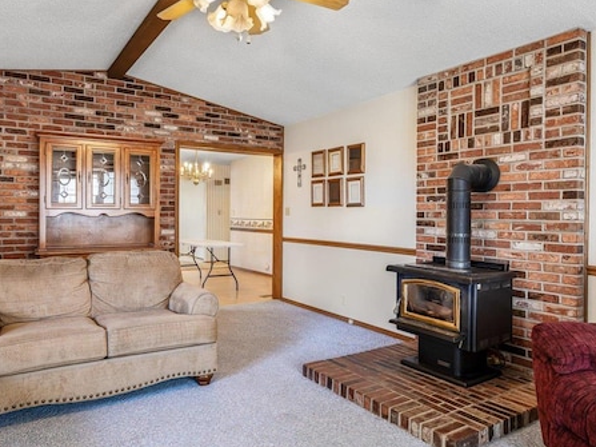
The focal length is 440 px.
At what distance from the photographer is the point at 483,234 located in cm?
354

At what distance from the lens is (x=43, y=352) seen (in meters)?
2.41

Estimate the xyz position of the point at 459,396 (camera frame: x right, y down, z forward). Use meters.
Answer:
(0.97, 1.05, 2.81)

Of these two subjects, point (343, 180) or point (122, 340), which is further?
point (343, 180)

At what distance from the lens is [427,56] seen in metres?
3.55

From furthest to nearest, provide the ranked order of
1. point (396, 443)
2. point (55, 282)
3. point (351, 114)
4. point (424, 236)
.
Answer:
point (351, 114) > point (424, 236) > point (55, 282) > point (396, 443)

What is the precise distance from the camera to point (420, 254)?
3967 mm

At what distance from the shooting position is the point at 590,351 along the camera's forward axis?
2111mm

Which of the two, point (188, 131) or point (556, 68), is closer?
point (556, 68)

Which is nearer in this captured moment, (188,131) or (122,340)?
(122,340)

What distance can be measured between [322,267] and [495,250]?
2.14 m

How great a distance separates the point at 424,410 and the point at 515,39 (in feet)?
8.16

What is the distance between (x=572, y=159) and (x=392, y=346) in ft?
6.20

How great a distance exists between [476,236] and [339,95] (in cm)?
194

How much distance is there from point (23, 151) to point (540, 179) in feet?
14.6

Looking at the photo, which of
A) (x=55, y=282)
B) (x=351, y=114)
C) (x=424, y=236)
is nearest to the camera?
(x=55, y=282)

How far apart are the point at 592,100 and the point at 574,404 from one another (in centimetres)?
200

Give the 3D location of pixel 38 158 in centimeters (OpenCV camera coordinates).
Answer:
(-259, -65, 418)

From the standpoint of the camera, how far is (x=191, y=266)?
29.2ft

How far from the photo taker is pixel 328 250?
5.11 metres

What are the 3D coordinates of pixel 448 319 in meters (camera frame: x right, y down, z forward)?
(0.98, 0.64, 3.05)

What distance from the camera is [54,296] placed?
300cm

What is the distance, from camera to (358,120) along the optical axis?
470 centimetres
